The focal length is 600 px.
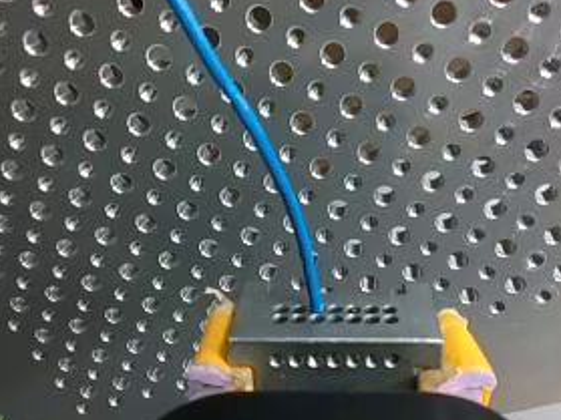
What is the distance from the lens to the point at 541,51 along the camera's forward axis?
0.205m

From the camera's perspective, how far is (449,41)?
0.207 m

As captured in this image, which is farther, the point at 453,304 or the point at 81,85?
the point at 453,304

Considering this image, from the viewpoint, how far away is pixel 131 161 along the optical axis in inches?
9.74

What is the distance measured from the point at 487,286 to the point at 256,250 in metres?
0.101

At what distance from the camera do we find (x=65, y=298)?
0.943 feet

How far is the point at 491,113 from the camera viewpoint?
0.714 ft

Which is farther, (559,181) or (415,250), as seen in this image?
(415,250)

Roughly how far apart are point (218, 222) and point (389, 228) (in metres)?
0.072

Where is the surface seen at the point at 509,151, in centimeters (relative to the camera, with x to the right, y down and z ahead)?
(8.6, -2.2, 22.3)

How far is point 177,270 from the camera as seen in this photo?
0.889 ft

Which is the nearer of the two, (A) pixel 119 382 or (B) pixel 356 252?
(B) pixel 356 252

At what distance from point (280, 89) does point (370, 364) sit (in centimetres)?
13.5

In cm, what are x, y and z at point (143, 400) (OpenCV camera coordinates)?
(-7.0, 9.9, 31.6)

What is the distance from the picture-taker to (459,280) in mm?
254

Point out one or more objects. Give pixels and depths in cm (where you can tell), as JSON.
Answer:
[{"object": "blue cable", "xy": [282, 177]}, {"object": "grey connector", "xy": [332, 322]}, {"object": "perforated counter", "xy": [551, 131], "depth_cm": 21.7}]

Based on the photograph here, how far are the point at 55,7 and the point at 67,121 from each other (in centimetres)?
4.2

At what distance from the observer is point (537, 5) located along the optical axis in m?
0.199
